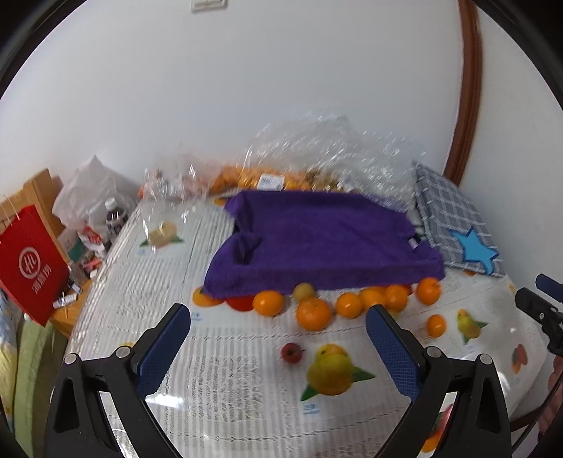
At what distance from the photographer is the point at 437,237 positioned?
36.5cm

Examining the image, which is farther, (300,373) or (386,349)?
(300,373)

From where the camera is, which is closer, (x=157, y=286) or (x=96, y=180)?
(x=157, y=286)

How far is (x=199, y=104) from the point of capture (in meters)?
0.434

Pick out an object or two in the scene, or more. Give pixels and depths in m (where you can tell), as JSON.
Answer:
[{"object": "small red fruit", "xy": [291, 351], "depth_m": 0.210}, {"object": "red paper bag", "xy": [31, 260]}, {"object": "bottle", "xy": [114, 215], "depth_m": 0.395}, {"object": "lone orange", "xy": [436, 325], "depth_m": 0.217}]

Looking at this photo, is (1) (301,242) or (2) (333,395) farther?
(1) (301,242)

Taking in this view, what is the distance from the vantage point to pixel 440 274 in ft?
0.994

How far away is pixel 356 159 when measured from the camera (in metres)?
0.454

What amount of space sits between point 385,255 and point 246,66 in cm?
51.6

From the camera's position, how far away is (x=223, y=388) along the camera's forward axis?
0.595 feet

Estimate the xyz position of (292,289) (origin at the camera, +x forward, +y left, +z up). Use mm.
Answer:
(281, -18, -59)

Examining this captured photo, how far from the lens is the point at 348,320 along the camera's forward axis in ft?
0.834

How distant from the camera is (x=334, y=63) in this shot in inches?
15.30

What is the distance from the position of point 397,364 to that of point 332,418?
0.153 metres

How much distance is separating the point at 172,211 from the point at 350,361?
38.2 cm

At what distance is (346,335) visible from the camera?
0.238 meters

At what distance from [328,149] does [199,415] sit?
55.3 cm

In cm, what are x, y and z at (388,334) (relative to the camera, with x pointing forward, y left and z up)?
(8.5, -5.1, -4.2)
